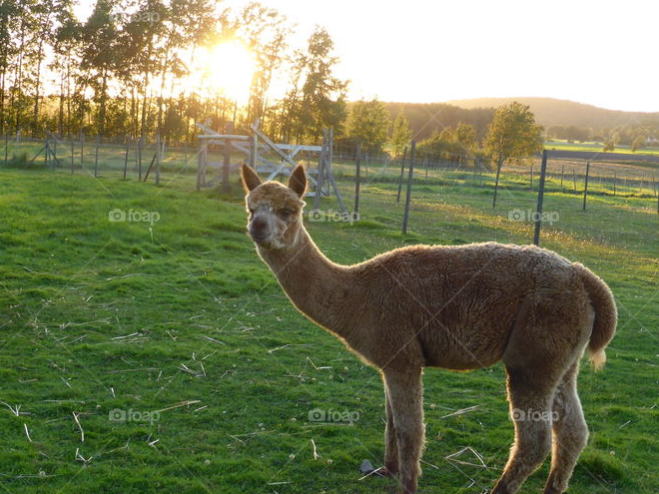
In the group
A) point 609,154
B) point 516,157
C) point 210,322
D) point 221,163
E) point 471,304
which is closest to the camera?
point 471,304

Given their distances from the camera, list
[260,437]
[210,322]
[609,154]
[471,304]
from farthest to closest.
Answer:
[609,154] → [210,322] → [260,437] → [471,304]

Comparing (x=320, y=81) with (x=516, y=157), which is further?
(x=320, y=81)

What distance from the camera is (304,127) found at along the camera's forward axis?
227 ft

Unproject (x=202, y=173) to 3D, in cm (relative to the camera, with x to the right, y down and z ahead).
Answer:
(-607, -349, 2862)

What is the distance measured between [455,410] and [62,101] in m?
63.3

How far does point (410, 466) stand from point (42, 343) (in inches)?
233

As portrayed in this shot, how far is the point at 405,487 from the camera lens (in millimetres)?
5287

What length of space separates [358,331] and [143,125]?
59.8 m

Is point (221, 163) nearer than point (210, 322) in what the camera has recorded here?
No

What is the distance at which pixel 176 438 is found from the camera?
6.15m

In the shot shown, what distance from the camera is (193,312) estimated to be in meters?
10.7

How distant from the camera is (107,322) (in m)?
9.63

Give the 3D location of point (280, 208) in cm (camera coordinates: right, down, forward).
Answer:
(-45, -35, 545)

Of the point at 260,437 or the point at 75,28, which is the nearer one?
the point at 260,437

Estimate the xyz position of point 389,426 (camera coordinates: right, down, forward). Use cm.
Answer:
(59, 176, 581)

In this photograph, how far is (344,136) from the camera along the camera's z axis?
71.8 meters

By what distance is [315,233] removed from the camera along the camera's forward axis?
1942 centimetres

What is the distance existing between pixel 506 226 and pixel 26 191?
17041 mm

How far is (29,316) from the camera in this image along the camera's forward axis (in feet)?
31.5

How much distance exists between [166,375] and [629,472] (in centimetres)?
550

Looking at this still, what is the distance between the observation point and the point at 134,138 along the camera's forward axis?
62729 mm

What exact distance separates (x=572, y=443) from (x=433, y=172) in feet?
162
